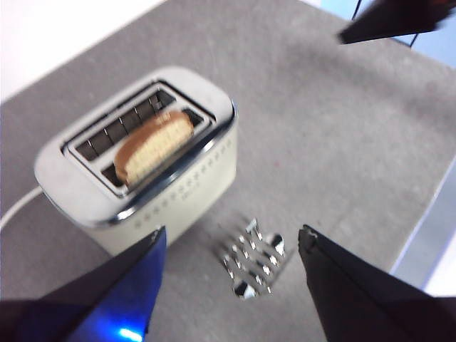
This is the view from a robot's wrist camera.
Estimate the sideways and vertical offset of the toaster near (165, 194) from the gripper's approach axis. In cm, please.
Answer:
Left 8.2 centimetres, down 9.1 centimetres
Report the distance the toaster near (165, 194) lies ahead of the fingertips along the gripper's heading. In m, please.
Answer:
0.241 metres
